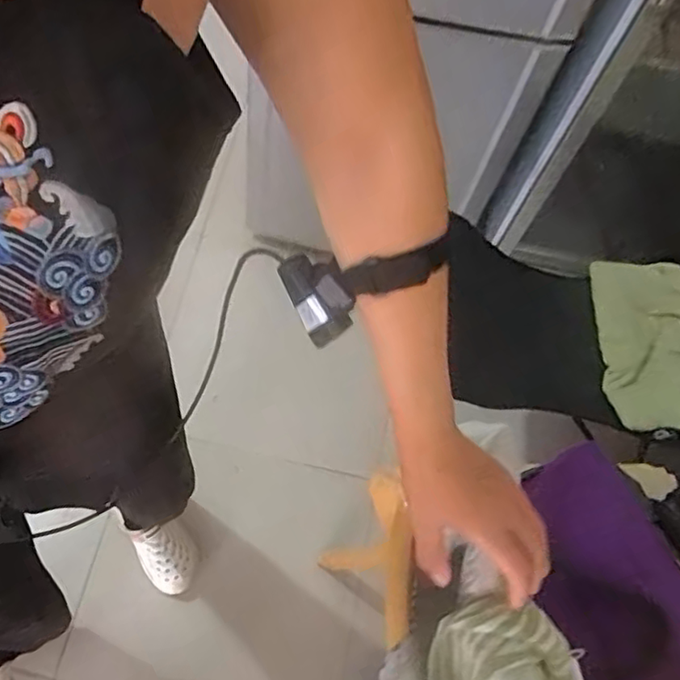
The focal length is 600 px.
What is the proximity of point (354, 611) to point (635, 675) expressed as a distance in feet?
2.053

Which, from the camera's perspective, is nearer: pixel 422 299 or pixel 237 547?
pixel 422 299

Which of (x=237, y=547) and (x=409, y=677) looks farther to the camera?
(x=237, y=547)

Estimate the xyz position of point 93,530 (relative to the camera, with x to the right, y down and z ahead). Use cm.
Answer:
(-58.3, 44.5, 128.3)

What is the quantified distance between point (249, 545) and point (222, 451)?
9.17 inches

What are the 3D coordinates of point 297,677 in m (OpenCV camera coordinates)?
(-0.092, 0.726, 1.177)

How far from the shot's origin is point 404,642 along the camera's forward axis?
51.6 centimetres

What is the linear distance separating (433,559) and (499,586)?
0.068 meters

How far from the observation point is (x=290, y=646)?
121.2 cm

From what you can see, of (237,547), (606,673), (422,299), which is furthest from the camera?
(237,547)

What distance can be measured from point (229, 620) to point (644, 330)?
1032 mm

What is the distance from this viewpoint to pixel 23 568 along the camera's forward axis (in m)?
0.766

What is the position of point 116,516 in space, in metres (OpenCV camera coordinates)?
(-0.506, 0.396, 1.240)

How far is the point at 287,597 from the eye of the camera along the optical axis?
1.269 metres

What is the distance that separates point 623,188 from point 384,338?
1405 mm

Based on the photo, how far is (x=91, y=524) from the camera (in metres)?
1.289

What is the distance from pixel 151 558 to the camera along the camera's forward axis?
1.170 m

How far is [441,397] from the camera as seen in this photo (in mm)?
490

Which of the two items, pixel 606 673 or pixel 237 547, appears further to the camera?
pixel 237 547

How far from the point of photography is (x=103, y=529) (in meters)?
1.293

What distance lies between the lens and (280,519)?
4.387 ft

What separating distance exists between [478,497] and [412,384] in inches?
4.02

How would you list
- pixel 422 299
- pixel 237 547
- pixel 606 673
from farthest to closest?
pixel 237 547 > pixel 606 673 > pixel 422 299
